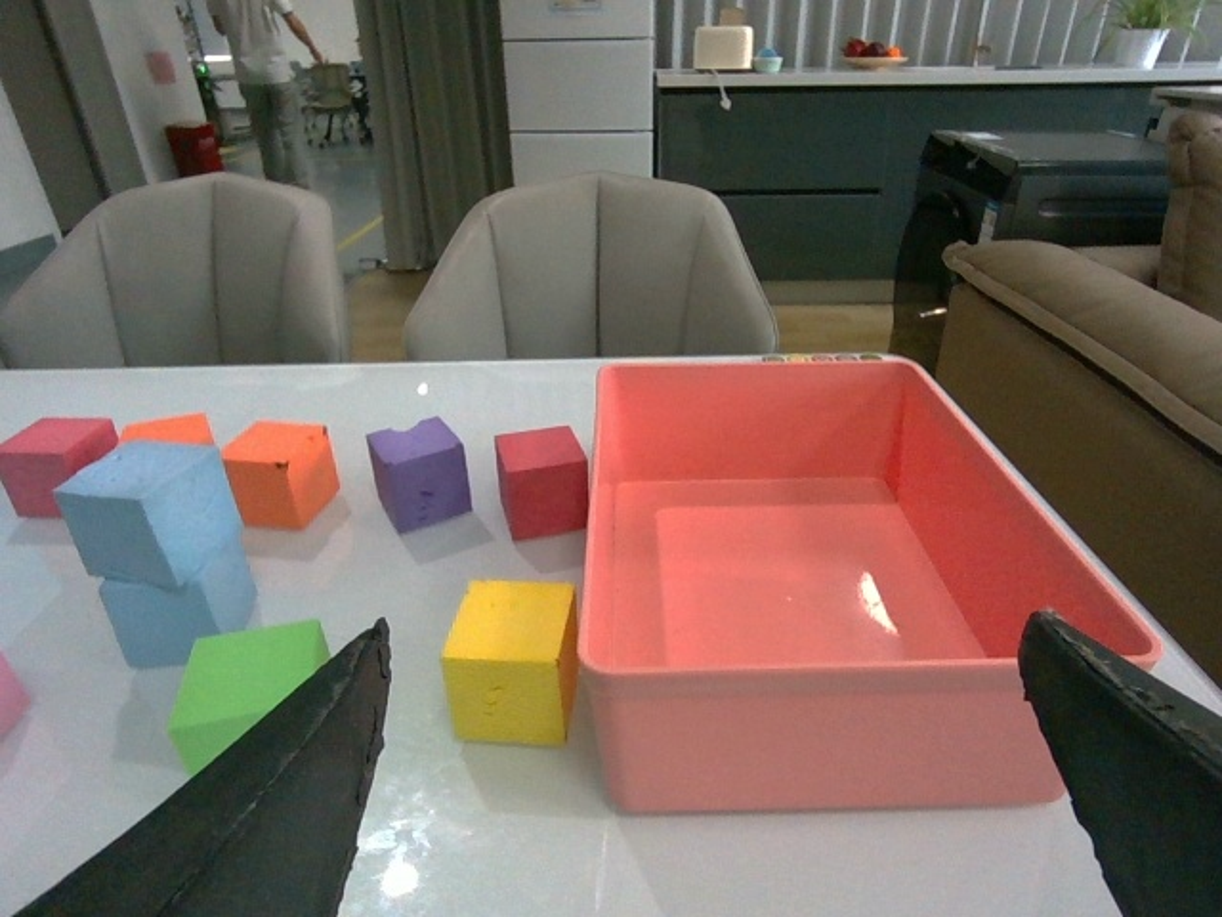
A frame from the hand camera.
**Question:** Is the purple cube at <422, 478> nearer to the camera than the blue block at <149, 511>, or the other way round?
**Answer:** The blue block.

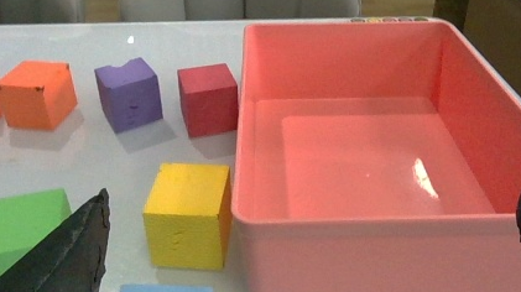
**Question:** Is the block at <187, 206> nearer to the camera than the purple cube at <130, 94>, or the other way round?
**Answer:** The block.

